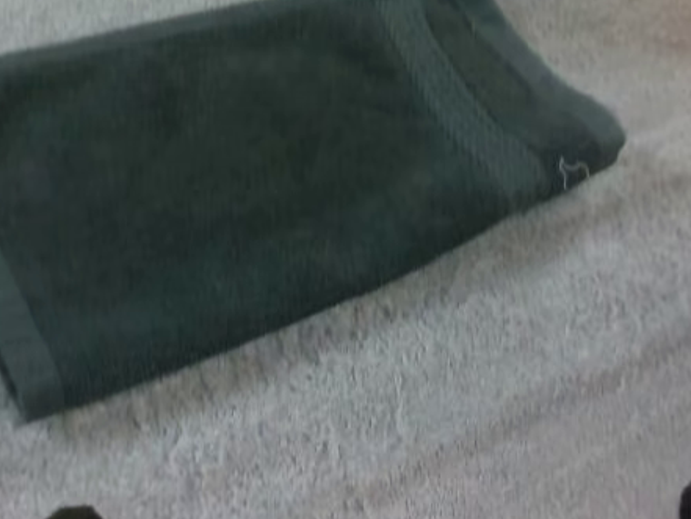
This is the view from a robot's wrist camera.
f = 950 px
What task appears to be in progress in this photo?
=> Folding or handling a cloth.
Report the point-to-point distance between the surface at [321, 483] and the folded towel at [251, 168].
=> The real-world distance between the surface at [321, 483] and the folded towel at [251, 168] is approximately 4in.
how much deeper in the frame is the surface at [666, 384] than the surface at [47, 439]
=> Subtracting the depth of the surface at [47, 439] from that of the surface at [666, 384] gives 3in.
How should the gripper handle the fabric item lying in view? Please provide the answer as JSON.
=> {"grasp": "pinch the layers together at an edge", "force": "gentle but firm", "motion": "lift slowly to keep the folds in place", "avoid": "catching the surface underneath"}
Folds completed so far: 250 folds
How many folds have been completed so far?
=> 250 folds.
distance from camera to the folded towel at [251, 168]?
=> The range from the camera to the folded towel at [251, 168] is 13in.
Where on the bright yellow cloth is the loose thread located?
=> The cloth is dark green; the thread is near its right end.
